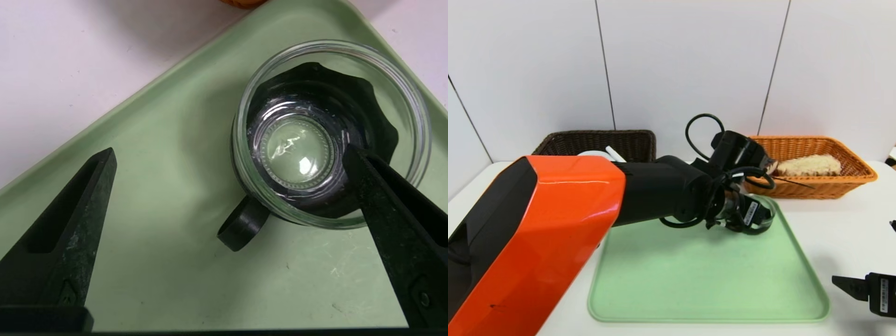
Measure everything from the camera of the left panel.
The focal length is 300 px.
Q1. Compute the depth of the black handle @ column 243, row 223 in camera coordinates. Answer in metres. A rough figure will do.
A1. 0.13

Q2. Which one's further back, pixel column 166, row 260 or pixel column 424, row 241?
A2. pixel column 166, row 260

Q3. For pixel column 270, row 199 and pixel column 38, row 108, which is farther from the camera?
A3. pixel column 38, row 108

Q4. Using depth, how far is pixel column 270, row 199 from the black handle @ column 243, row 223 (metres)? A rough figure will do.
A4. 0.02

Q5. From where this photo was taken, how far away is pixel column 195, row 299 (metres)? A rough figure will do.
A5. 0.16

